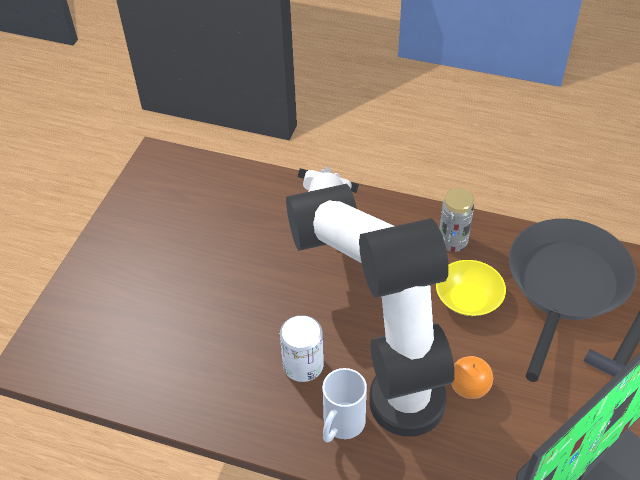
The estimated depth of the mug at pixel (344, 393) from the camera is 4.9 feet.
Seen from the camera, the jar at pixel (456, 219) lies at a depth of 5.4 feet.
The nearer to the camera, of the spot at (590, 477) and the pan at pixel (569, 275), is the spot at (590, 477).
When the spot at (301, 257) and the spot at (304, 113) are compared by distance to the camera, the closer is the spot at (301, 257).
